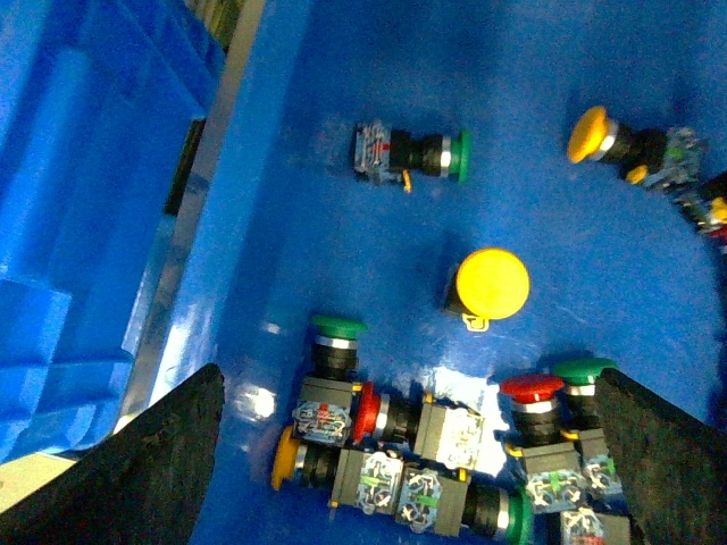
The planar move that aligns the end effector with the upright red button near x=533, y=390 is 88 mm right and 113 mm down.
The gripper's remaining advance to be level with the upright red button near x=533, y=390 is 112 mm.
